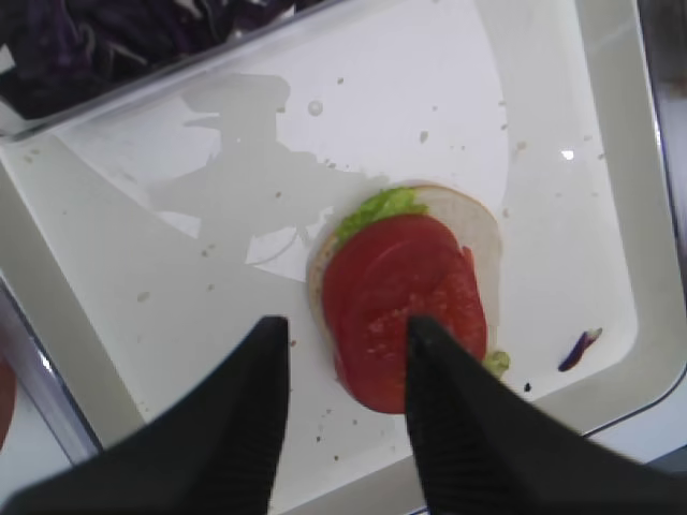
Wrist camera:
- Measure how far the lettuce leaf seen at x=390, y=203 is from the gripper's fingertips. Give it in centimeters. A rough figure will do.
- 10 centimeters.
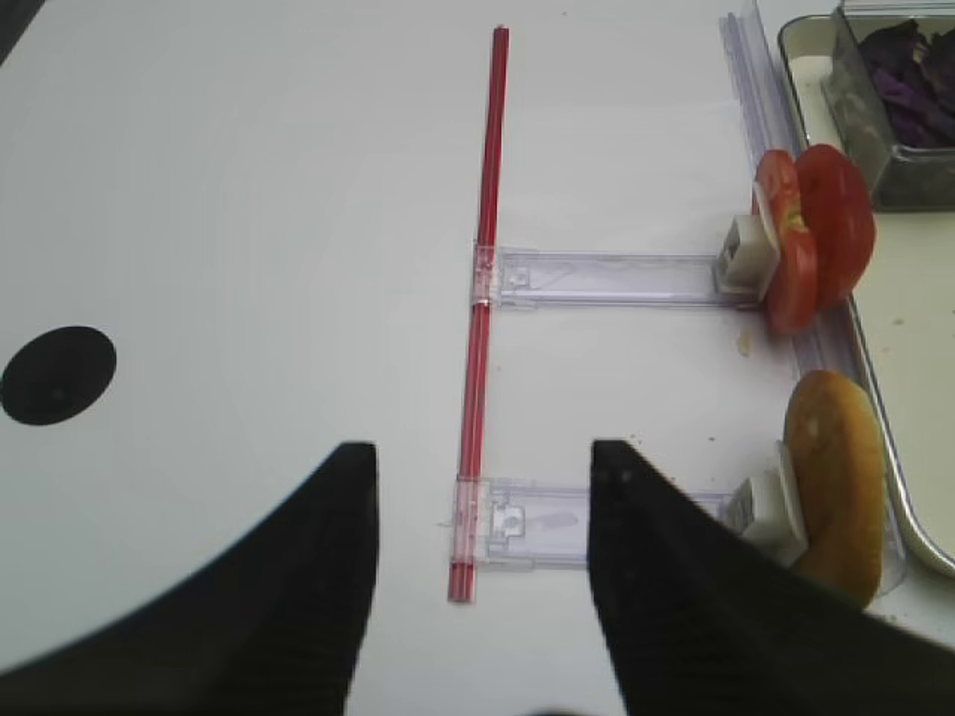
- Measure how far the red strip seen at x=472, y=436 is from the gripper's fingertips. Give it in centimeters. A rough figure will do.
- 24 centimeters.
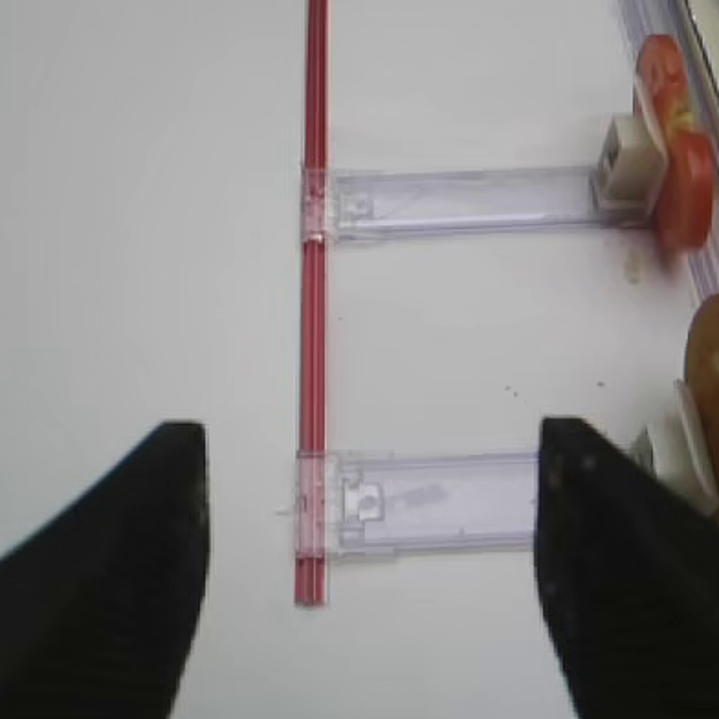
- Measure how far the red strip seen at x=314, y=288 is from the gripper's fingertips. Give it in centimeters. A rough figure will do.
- 27 centimeters.
